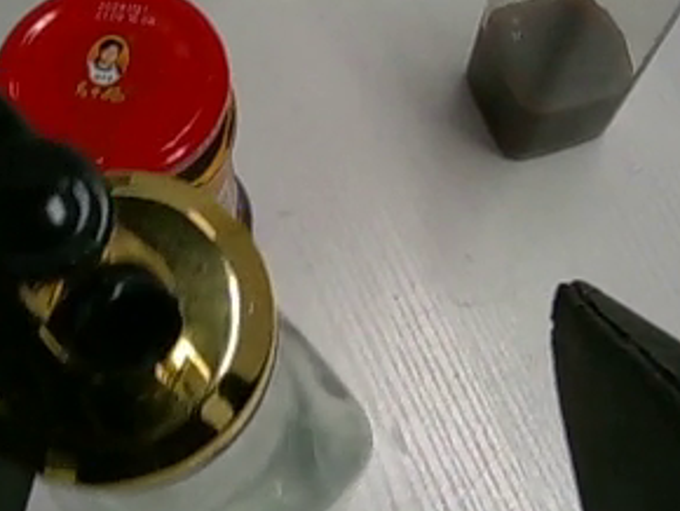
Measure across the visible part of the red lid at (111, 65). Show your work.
Physical size ≈ 6.4 cm
Edges: (26, 17), (220, 126)
Size in the image = √((220 − 26)² + (126 − 17)²) = 223 px
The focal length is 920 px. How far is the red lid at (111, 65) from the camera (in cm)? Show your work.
Depth = focal length × physical size ÷ size in the image = 920 × 6.4 ÷ 223 = 26.4 cm
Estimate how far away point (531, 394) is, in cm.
35.8
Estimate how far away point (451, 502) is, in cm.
34.1
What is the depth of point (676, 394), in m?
0.096
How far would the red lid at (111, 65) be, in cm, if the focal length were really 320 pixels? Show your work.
Depth = focal length × physical size ÷ size in the image = 320 × 6.4 ÷ 223 = 9.2 cm
